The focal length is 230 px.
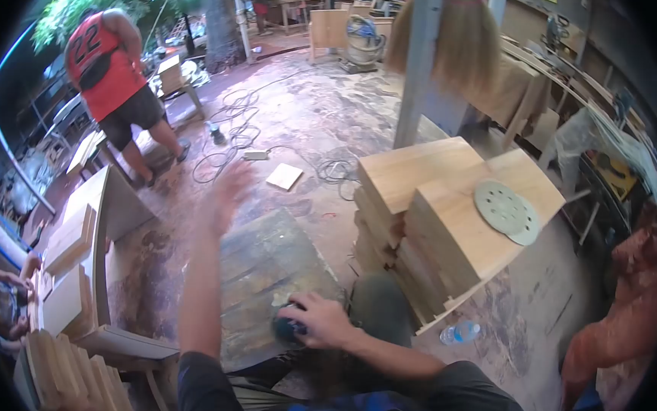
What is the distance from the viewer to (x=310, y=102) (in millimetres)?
2106

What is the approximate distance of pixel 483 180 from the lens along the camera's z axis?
0.388m

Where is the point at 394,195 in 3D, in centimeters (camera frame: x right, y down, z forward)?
(15.3, -2.3, 52.9)

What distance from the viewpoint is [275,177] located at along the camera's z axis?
4.643 ft

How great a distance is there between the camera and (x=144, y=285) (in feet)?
3.372

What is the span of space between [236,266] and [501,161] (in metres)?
0.807

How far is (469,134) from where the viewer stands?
5.732 feet

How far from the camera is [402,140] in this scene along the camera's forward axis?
2.339 ft

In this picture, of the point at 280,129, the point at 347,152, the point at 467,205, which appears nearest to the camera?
the point at 467,205

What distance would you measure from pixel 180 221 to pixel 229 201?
1.108m

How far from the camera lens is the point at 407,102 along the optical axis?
0.595 m

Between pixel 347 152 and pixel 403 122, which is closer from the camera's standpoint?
pixel 403 122

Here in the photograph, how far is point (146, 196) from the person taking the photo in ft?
4.820

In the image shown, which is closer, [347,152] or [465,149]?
[465,149]

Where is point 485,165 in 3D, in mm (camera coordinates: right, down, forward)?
(345, -89, 422)

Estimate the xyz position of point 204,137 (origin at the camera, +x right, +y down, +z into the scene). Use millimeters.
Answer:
(-1137, -631, 1865)

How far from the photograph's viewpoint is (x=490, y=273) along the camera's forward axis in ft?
0.961

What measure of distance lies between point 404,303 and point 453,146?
0.490m

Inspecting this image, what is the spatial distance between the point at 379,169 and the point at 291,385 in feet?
2.975

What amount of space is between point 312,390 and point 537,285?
1.440 metres

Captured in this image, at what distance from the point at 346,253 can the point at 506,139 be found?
1658mm

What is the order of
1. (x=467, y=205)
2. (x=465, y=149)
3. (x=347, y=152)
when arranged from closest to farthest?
(x=467, y=205)
(x=465, y=149)
(x=347, y=152)
